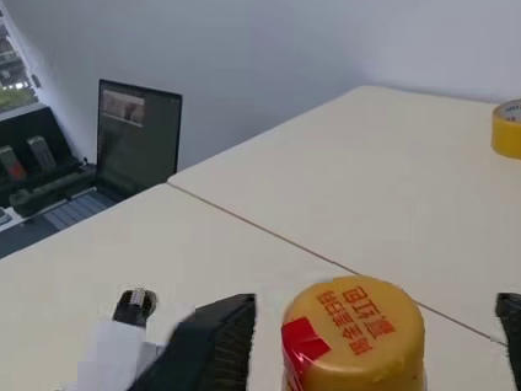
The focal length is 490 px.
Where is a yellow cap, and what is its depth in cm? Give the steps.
Pixel: (353, 330)
Edge pixels: (286, 359), (422, 356)
Apparent size = sqrt((422 - 286)**2 + (359 - 356)**2) = 136 px
Physical size ~ 2.5 cm
Depth = focal length * physical size / apparent size = 490 * 2.5 / 136 = 9.0 cm
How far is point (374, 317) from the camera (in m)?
0.091
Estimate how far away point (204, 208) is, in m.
0.509
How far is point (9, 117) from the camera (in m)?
1.284
